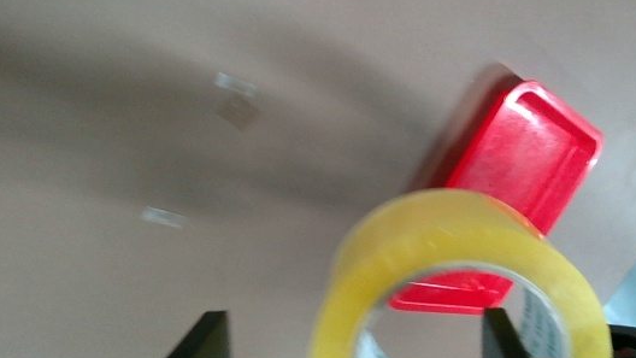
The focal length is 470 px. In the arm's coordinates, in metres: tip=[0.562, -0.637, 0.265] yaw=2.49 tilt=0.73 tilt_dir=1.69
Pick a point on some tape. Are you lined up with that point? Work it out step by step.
Tape: at (424, 233)
Where the gripper would land, going straight down: (184, 65)
Error right in the image ~ 0.041 m
Error up in the image ~ 0.007 m, after correcting for the viewing angle (in raw pixels, the point is below the landing spot)
Image right, in the arm's axes = (cos(yaw), sin(yaw)) = (cos(2.49), sin(2.49)) = (-0.795, 0.606)
Image up, in the arm's axes = (-sin(yaw), cos(yaw)) = (-0.606, -0.795)
Move = error right * image right + error up * image up = 0.041 * (-0.795, 0.606) + 0.007 * (-0.606, -0.795) = (-0.037, 0.019) m
Goal = tip + move = (0.562, -0.637) + (-0.037, 0.019) = (0.525, -0.618) m
Distance to move = sqrt((-0.037)**2 + 0.019**2) = 0.042 m
Lined up (within 0.02 m)? 0.042 >= 0.02, so no
